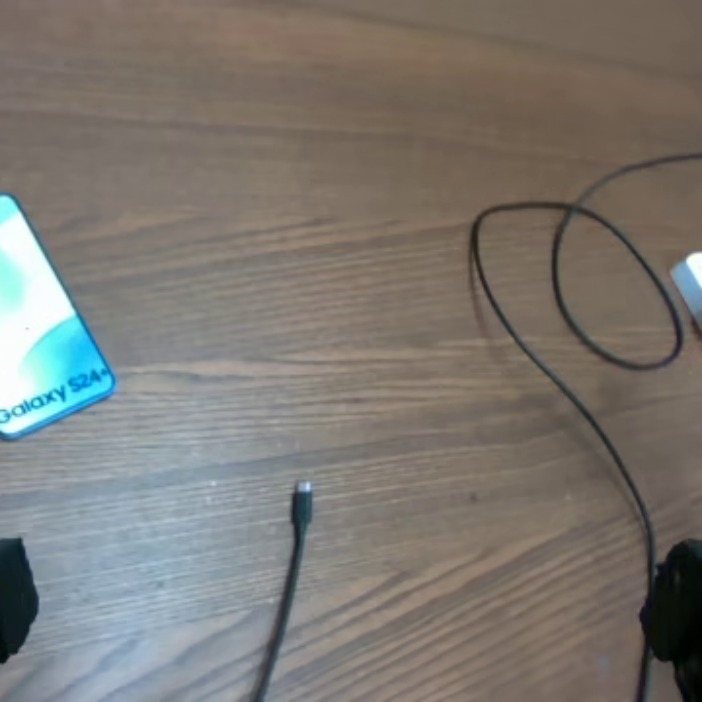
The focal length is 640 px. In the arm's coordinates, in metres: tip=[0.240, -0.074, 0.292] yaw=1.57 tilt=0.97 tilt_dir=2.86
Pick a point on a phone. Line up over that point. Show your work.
Phone: at (12, 322)
Going straight down, the gripper lands at: (106, 636)
Gap right in the picture ≈ -0.082 m
Gap up in the picture ≈ 0.176 m
Picture right, in the arm's axes = (cos(yaw), sin(yaw)) = (cos(1.57), sin(1.57)) = (0.001, 1.000)
Picture up, in the arm's axes = (-sin(yaw), cos(yaw)) = (-1.000, 0.001)
Move = gap right × picture right + gap up × picture up = -0.082 × (0.001, 1.000) + 0.176 × (-1.000, 0.001) = (-0.176, -0.082) m
New position = tip + move = (0.240, -0.074) + (-0.176, -0.082) = (0.064, -0.156) m
Distance to move = √((-0.176)² + (-0.082)²) = 0.194 m
Lined up before the move (within 0.02 m)? 0.194 ≥ 0.02, so no
